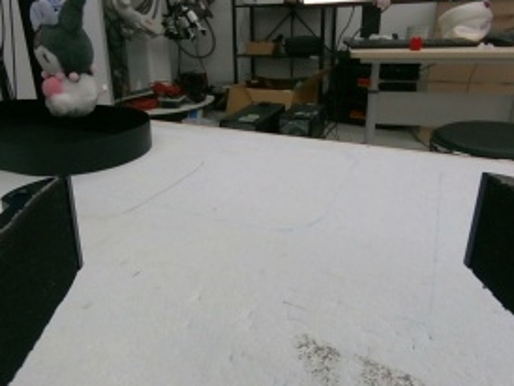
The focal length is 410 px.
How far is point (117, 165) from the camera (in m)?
0.389
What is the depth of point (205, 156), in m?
0.407
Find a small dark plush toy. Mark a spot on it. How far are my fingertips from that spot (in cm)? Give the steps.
Where the fingertips would meet: pixel (260, 197), depth: about 11.2 cm
Small dark plush toy: pixel (64, 47), depth: about 42.1 cm
Ahead = object depth - fingertip depth = 42.1 - 11.2 = 30.9 cm
Right of the fingertips: about -17.9 cm
Down from the fingertips: about -13.7 cm
Straight-line distance = sqrt(ahead^2 + right^2 + down^2) = sqrt(30.9^2 + (-17.9)^2 + (-13.7)^2) = 38.2 cm
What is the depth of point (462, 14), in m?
1.512
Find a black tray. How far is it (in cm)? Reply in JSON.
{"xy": [105, 139], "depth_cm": 37.5}
